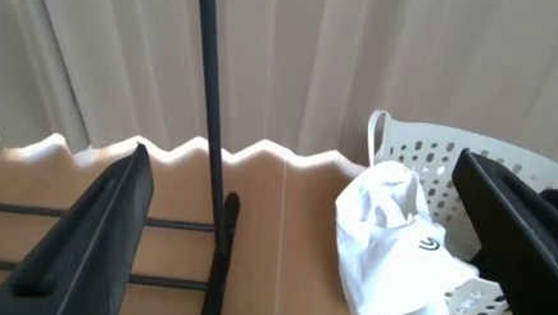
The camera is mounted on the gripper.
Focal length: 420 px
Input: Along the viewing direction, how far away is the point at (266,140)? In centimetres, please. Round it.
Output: 126
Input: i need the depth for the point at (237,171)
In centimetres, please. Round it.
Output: 121
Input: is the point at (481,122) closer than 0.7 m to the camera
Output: Nope
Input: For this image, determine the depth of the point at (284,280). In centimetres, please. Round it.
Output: 95
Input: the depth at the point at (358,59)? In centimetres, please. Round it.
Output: 106
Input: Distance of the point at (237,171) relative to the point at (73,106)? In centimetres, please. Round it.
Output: 47
